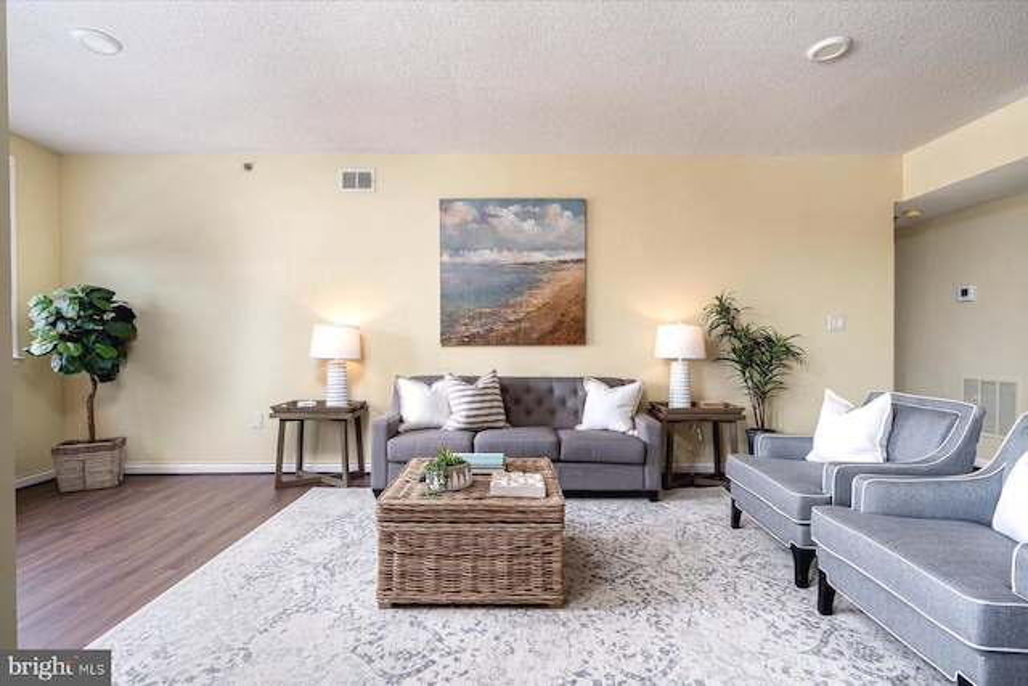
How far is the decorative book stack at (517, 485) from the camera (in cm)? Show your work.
Edge pixels: (490, 484), (545, 486)
Actual span ≈ 25.1 cm
Span in the image = √((545 - 490)² + (486 - 484)²) = 55 px
Focal length ≈ 460 px
Distance = focal length × actual span / span in the image = 460 × 25.1 / 55 = 209.9 cm
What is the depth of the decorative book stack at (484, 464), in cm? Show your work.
Edge pixels: (456, 454), (504, 454)
Actual span ≈ 25.8 cm
Span in the image = 504 - 456 = 48 px
Distance = focal length × actual span / span in the image = 460 × 25.8 / 48 = 247.2 cm
